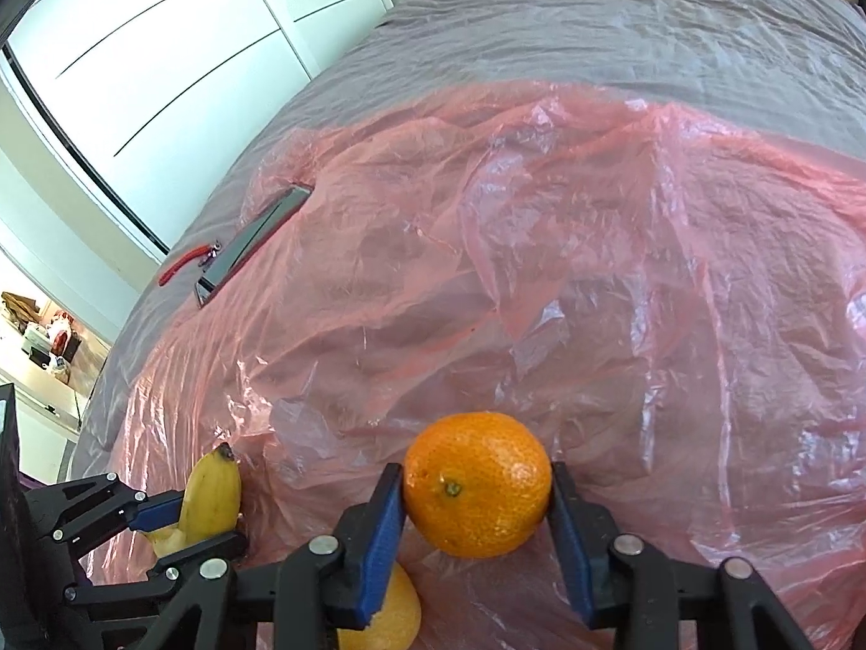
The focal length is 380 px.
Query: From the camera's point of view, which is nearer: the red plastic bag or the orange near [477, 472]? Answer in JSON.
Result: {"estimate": "orange"}
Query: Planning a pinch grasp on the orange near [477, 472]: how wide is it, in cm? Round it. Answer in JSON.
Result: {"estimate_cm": 4}
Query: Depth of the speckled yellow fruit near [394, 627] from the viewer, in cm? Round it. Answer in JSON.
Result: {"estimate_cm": 11}
